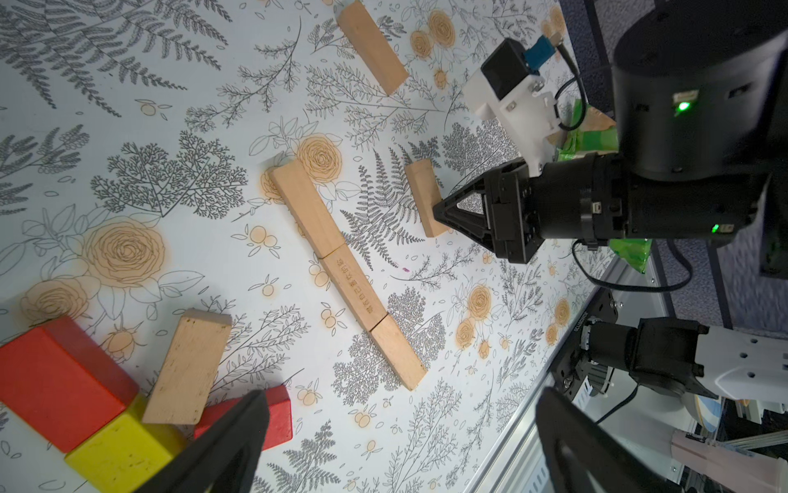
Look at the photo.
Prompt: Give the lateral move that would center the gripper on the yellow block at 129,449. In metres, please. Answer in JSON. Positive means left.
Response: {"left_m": 0.152}

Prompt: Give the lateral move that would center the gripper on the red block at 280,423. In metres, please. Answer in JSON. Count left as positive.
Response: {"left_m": 0.084}

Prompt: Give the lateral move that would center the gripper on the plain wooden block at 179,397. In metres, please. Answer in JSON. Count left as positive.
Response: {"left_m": 0.134}

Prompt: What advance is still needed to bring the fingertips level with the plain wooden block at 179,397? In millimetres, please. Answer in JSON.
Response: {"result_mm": 49}

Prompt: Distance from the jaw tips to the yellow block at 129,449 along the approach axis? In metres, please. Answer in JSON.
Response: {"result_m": 0.029}

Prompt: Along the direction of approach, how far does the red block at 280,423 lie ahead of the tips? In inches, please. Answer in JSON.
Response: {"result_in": 2.4}

